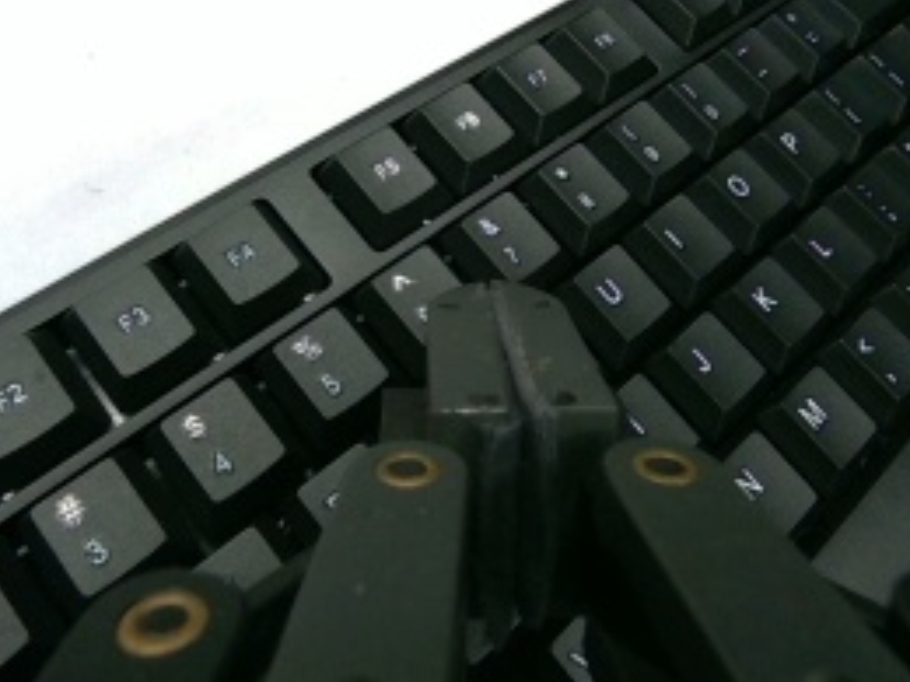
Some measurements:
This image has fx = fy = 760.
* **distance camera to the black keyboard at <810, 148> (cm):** 15.3
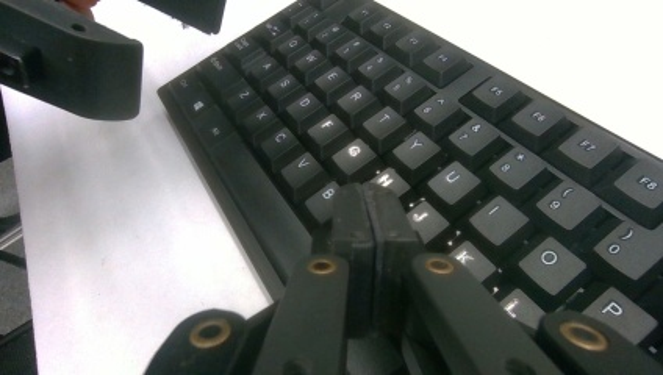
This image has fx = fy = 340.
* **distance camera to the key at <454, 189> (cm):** 11.7
